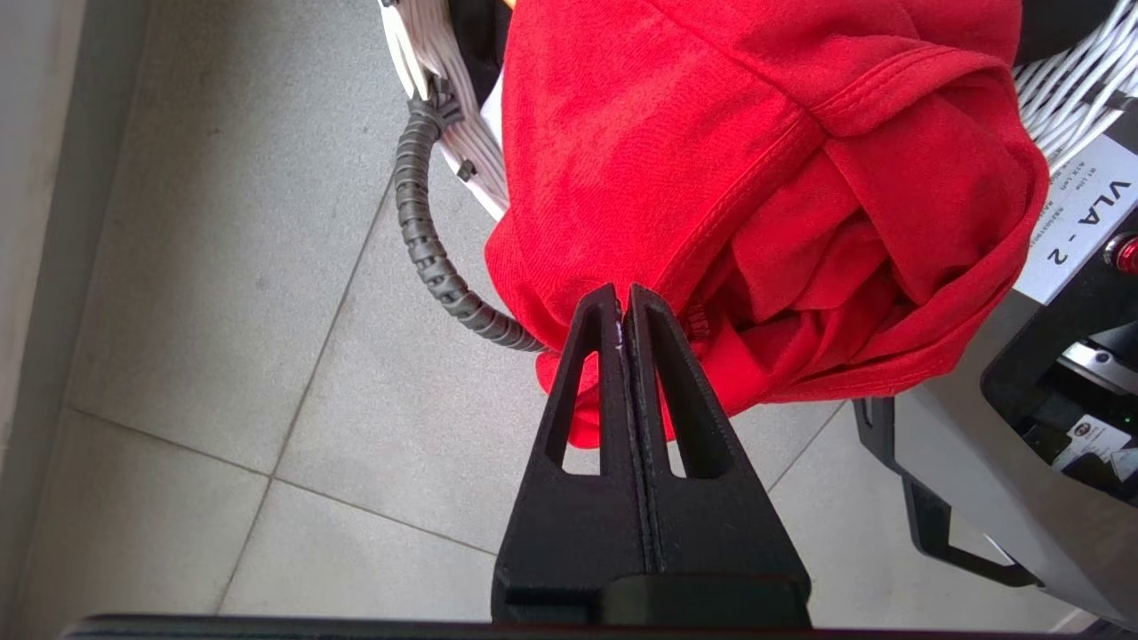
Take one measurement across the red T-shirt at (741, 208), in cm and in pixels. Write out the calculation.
Physical size ~ 17.5 cm
Opposite edges: (508, 208), (1041, 208)
Apparent size = 1041 - 508 = 533 px
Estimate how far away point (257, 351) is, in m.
0.640
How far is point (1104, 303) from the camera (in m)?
0.421
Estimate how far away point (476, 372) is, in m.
0.673
